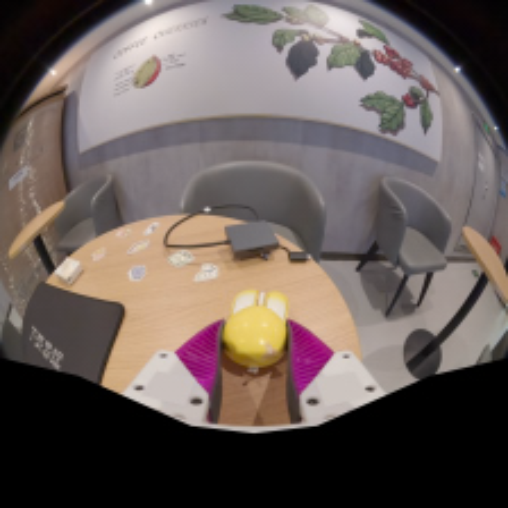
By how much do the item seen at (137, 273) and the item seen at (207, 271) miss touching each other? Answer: 7.7 centimetres
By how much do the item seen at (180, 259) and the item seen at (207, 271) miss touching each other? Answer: 2.4 centimetres
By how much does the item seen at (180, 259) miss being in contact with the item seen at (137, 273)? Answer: 4.0 centimetres
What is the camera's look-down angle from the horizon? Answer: 37 degrees
